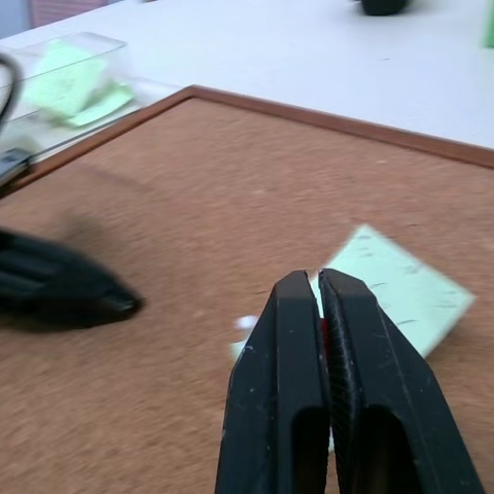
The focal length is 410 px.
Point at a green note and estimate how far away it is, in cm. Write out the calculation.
Pixel: (420, 298)
Edge pixels: (349, 240), (451, 328)
Size in pixels = sqrt((451 - 349)**2 + (328 - 240)**2) = 135 px
Real size ~ 4.5 cm
Depth = focal length * real size / size in pixels = 410 * 4.5 / 135 = 13.7 cm
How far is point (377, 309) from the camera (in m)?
0.077
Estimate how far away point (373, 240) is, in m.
0.147
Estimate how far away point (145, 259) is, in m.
0.195
